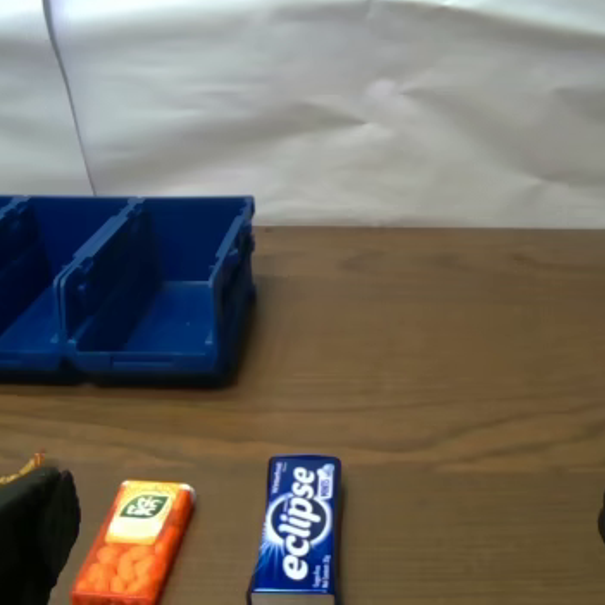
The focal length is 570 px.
**How far off is the blue pack at pixel x=297, y=562 from the hand's fingertips? In cm, please.**
16.8 centimetres

**how far ahead of the gripper tips is the orange box at pixel x=135, y=547 along its axis
In cm, please.**
9.7 centimetres

**Is the orange box at pixel x=135, y=547 sitting left or right of the fingertips?**
Left

